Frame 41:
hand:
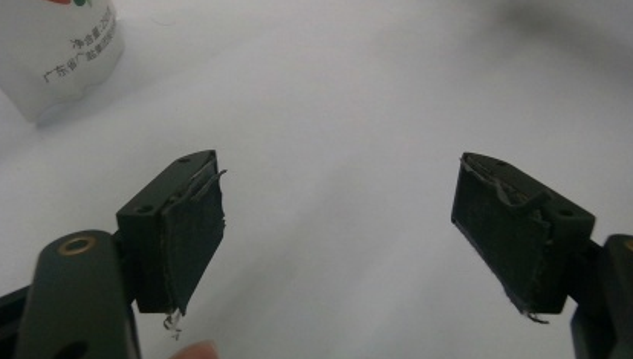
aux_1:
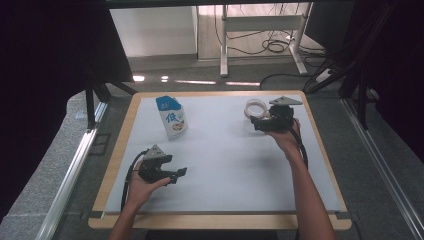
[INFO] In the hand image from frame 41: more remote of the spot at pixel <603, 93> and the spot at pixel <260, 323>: the spot at pixel <603, 93>
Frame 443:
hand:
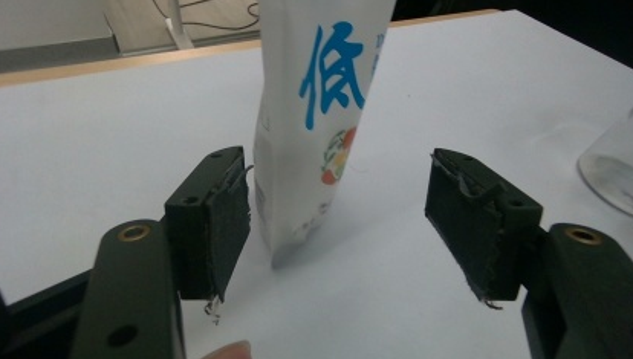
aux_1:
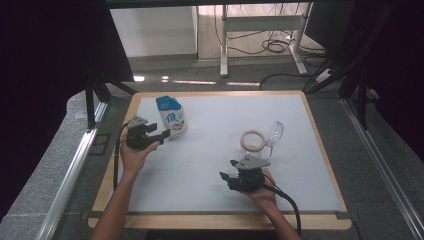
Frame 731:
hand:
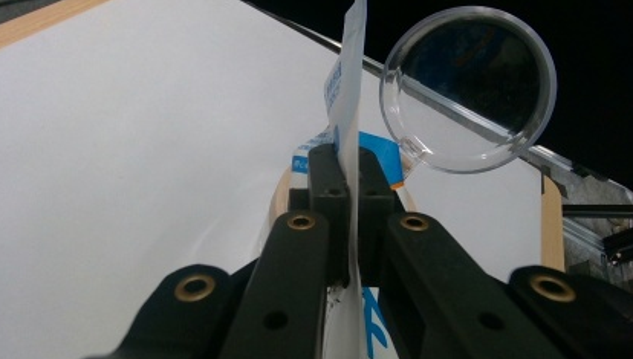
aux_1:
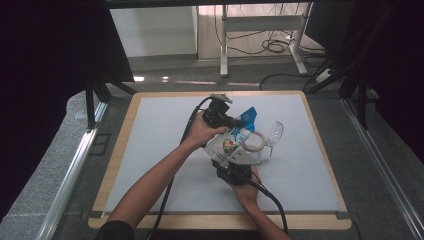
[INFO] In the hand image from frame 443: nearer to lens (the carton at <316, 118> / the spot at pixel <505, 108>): the carton at <316, 118>
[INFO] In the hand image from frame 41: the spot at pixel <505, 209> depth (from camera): 81 mm
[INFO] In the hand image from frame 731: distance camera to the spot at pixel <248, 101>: 317 mm
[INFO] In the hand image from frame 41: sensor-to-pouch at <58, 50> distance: 153 mm
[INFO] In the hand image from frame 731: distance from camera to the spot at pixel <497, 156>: 162 mm
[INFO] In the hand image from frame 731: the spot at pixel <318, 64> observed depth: 379 mm
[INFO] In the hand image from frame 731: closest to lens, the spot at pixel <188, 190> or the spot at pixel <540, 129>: the spot at pixel <540, 129>
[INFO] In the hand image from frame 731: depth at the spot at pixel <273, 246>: 69 mm
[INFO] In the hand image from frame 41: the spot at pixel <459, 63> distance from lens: 250 mm
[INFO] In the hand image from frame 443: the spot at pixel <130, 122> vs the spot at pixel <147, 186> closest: the spot at pixel <147, 186>
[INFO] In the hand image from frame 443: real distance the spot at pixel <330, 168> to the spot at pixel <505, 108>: 268 mm
